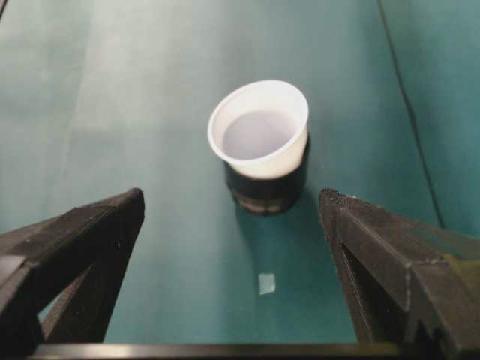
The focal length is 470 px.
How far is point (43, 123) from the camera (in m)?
0.47
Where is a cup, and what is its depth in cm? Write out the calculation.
Position in the image: (257, 125)
Edges: (257, 82), (260, 214)
Span in the image = sqrt((260 - 257)^2 + (214 - 82)^2) = 132 px
Physical span: about 10.8 cm
Distance from the camera = focal length * physical span / span in the image = 470 * 10.8 / 132 = 38.5 cm
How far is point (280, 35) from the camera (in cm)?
52.3
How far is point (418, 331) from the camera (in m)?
0.07
